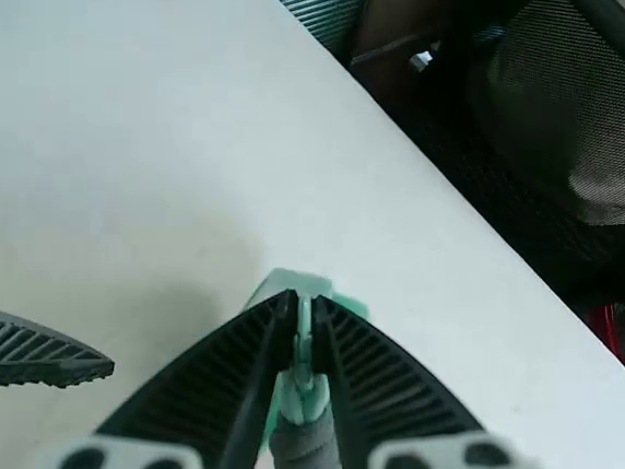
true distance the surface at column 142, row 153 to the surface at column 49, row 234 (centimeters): 10
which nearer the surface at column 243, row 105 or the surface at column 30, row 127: surface at column 30, row 127
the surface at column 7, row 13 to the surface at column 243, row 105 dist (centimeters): 23
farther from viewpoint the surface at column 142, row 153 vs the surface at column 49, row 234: surface at column 142, row 153
